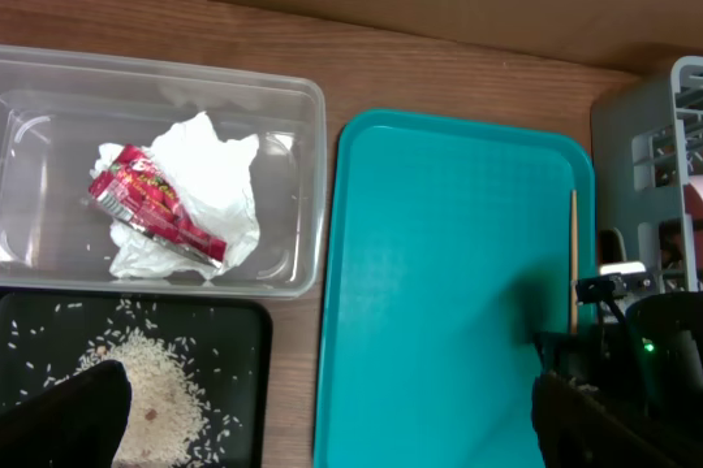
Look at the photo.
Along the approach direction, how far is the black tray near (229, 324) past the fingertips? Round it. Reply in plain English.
Depth-wise, along the approach, the black tray lies in front of the fingers by 27 centimeters.
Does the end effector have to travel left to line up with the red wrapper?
Yes.
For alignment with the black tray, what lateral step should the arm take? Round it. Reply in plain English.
To line the gripper up with the black tray, it needs to move 10 centimeters to the left.
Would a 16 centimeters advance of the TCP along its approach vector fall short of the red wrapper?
Yes.
